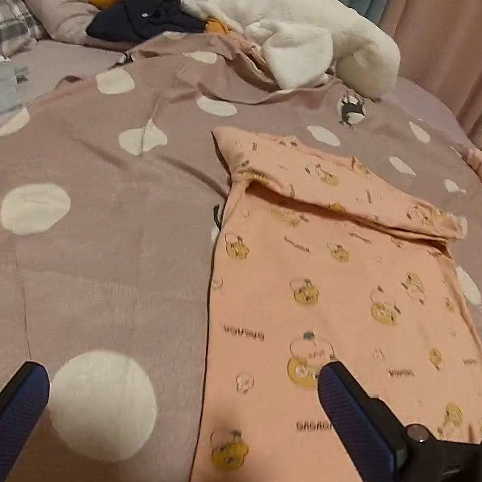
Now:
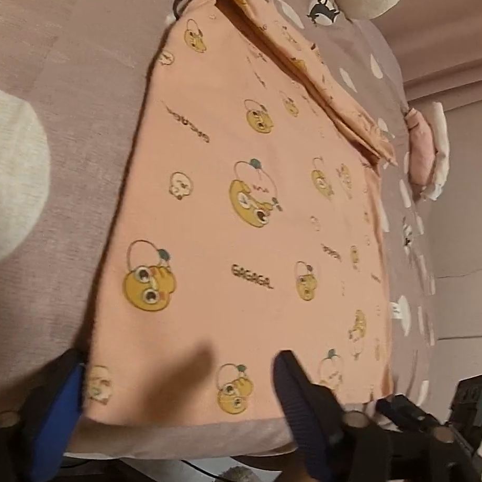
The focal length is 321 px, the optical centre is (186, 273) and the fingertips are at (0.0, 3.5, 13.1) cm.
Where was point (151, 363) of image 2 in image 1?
out of view
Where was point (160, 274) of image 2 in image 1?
[235, 446]
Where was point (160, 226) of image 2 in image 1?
[231, 417]
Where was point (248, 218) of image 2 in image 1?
[308, 383]
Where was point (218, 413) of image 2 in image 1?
out of view
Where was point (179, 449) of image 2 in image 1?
out of view
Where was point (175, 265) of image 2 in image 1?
[246, 437]
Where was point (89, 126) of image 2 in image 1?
[173, 362]
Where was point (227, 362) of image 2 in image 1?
out of view
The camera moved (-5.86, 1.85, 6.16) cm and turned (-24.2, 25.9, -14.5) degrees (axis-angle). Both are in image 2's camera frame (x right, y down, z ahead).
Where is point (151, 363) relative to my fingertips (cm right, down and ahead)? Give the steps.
Same point in image 1: out of view, so can't triangulate
Estimated depth ≈ 11.6 cm
Right of the camera ≈ -1.3 cm
Down from the camera ≈ 3.4 cm
From the fingertips = (right, down, depth) − fingertips = (-1.3, 3.4, 11.6) − (0.0, 3.5, 13.1) = (-1.3, -0.1, -1.5) cm
Would closing now pinch that exact spot? yes
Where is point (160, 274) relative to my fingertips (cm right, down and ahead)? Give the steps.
Same point in image 1: (235, 446)
Lens distortion: large, but it has little effect on this depth
With the camera's turn undone = (235, 446) rotated by (24.2, -25.9, 14.5) degrees = (63, 288)
Shift in x = 63 − 160 = -97 px
Pixels from centre = 63 − 186 = -123 px
Depth = (focal length × move right − pixels from centre × move ahead) ÷ shift = (321 × (-5.86) − (-123) × 6.16) ÷ (-97) = (-1881.06 − (-757.68)) ÷ (-97) = -1123.38 ÷ (-97) = 11.6 cm
Right of the camera = (x − centre x) × depth ÷ focal length = (160 − 186) × 11.6 ÷ 321 = -0.9 cm
Down from the camera = (y − centre y) × depth ÷ focal length = (274 − 273) × 11.6 ÷ 321 = 0.0 cm
From the fingertips = (right, down, depth) − fingertips = (-0.9, 0.0, 11.6) − (0.0, 3.5, 13.1) = (-0.9, -3.5, -1.5) cm
Would closing now pinch that exact spot? no
